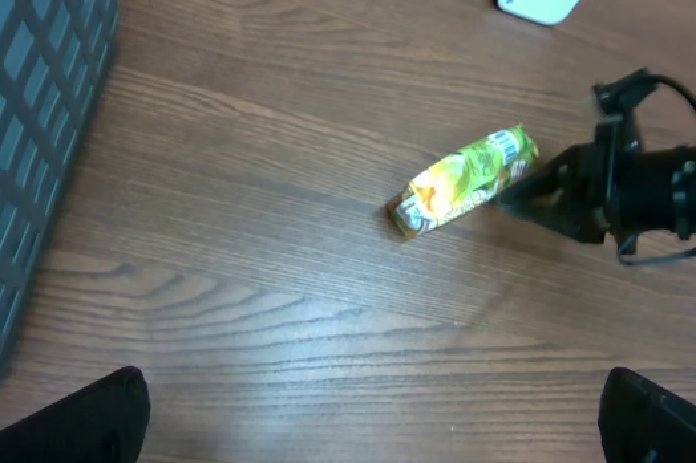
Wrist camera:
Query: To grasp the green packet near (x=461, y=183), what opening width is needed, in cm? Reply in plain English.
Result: Side to side, the width of the green packet near (x=461, y=183) is about 5.0 cm.
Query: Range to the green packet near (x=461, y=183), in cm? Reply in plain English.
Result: The range from the camera to the green packet near (x=461, y=183) is 35.3 cm.
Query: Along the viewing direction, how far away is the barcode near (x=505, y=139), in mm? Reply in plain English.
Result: Seen from the camera, the barcode near (x=505, y=139) lies at a depth of 380 mm.
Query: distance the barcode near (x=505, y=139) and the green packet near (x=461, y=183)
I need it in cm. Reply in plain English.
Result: The estimated distance from the green packet near (x=461, y=183) to the barcode near (x=505, y=139) is 6.7 cm.
